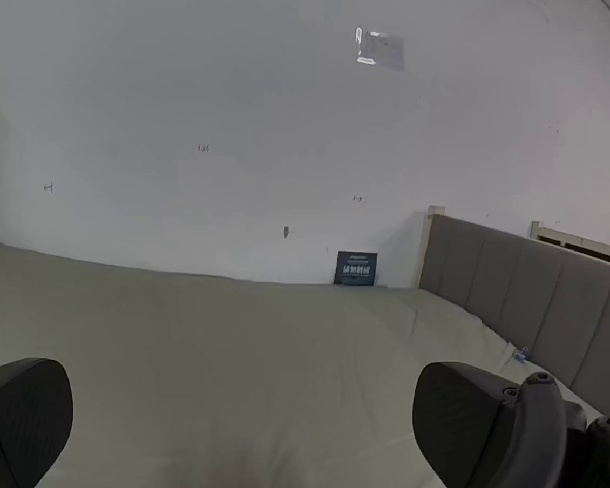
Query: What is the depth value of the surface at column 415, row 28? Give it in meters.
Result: Roughly 1.103 m from the viewpoint.
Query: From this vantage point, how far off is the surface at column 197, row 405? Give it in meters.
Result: I'd say 0.448 m.
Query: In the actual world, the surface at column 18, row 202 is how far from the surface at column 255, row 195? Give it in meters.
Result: roughly 1.024 m
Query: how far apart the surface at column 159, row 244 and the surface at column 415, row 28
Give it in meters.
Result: Roughly 1.437 m.
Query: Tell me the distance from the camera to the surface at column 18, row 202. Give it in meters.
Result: 0.882 m, roughly.
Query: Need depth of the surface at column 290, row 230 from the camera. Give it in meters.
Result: Approximately 1.167 m.
